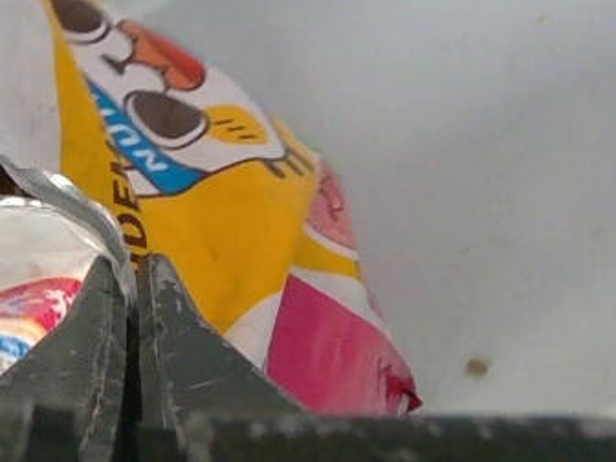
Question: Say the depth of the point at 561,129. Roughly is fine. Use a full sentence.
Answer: The point at 561,129 has a depth from the camera of 0.42 m.

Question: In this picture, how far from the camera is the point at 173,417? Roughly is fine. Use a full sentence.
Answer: The photo places the point at 173,417 at a depth of 0.07 m.

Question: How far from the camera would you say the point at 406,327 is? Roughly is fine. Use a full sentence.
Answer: The point at 406,327 is at a depth of 0.40 m.

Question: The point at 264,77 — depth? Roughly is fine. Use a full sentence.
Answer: The point at 264,77 lies at roughly 0.43 m from the camera.

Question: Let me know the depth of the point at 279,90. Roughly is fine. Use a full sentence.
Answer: The point at 279,90 appears at a camera distance of 0.43 m.

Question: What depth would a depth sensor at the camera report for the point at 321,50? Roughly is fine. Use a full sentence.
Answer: By my estimate, the point at 321,50 is 0.43 m from the camera.

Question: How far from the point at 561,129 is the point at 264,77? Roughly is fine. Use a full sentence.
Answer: The distance of the point at 264,77 from the point at 561,129 is about 0.15 m.

